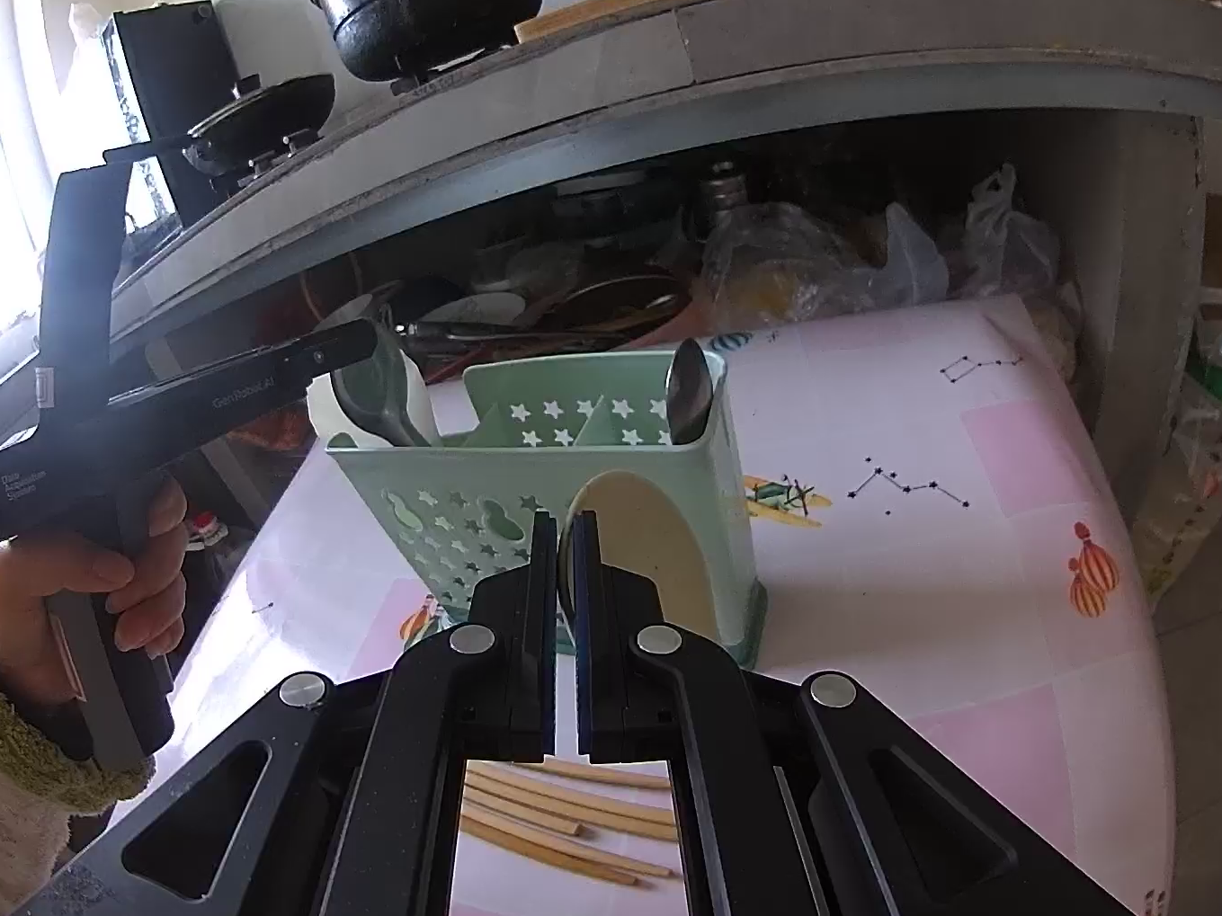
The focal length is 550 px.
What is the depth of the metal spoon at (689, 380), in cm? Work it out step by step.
Physical span: about 3.2 cm
Edges: (689, 339), (689, 443)
Span in pixels = 443 - 339 = 104 px
Distance = focal length * physical span / span in pixels = 550 * 3.2 / 104 = 16.9 cm
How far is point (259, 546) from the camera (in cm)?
44.8
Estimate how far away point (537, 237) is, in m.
0.899
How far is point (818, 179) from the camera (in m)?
0.730
